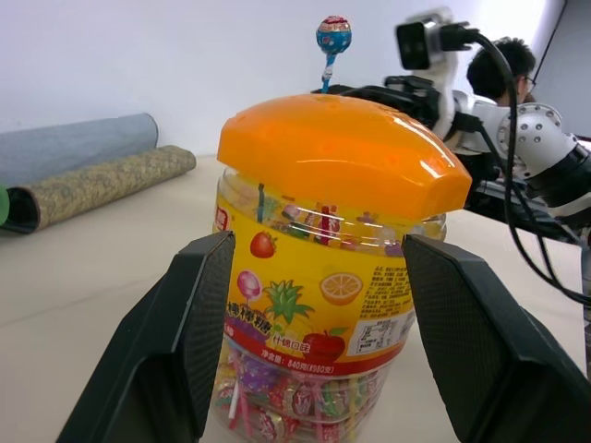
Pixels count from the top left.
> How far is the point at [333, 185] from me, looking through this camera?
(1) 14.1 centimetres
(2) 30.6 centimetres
(1) 14.1 centimetres
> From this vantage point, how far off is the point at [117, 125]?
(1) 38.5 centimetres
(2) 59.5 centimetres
(2) 59.5 centimetres
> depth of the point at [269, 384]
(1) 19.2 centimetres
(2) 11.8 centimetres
(1) 19.2 centimetres
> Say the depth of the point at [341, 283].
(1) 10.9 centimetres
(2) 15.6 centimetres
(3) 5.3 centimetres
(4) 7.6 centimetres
(2) 15.6 centimetres
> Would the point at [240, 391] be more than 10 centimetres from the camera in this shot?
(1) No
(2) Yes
(2) Yes
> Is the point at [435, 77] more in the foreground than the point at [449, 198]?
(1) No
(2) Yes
(1) No
